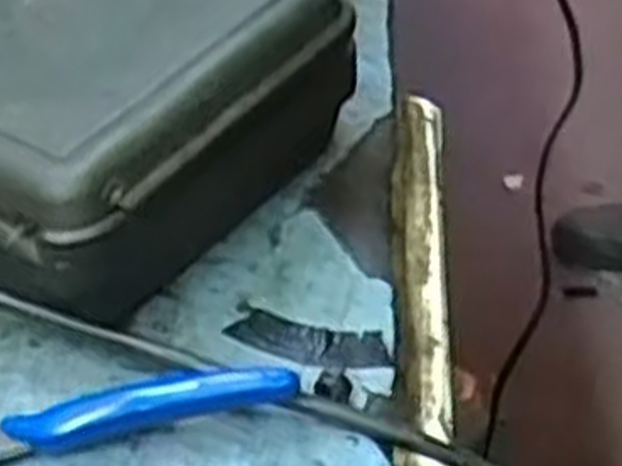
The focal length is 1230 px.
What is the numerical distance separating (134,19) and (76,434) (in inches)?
6.20

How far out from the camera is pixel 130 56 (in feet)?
1.411

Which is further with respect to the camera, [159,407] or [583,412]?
[583,412]

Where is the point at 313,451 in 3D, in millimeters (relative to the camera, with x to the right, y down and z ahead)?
(1, 68, 384)

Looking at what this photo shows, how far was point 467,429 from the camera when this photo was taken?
1487 millimetres

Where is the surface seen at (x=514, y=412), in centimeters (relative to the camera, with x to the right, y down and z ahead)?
(23.3, 20.6, 141.6)

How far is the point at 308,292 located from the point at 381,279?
0.027 metres

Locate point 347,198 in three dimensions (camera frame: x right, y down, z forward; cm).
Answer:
(1.4, -1.3, 48.1)

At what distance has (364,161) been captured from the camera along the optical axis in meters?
0.501

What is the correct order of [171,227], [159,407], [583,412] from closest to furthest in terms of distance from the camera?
[159,407], [171,227], [583,412]

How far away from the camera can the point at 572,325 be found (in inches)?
62.63

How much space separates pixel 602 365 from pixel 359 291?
1163 mm

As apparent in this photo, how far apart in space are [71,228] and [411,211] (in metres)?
0.179

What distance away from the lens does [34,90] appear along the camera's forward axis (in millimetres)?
420

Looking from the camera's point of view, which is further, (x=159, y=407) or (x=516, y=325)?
(x=516, y=325)

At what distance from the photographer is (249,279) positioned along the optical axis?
44.3 centimetres

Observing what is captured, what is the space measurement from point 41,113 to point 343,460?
0.497ft

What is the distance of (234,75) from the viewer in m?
0.420

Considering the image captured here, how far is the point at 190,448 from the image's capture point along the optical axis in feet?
1.256

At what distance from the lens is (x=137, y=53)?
432 mm

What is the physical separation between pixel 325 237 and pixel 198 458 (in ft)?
0.362

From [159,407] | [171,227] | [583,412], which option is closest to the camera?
[159,407]
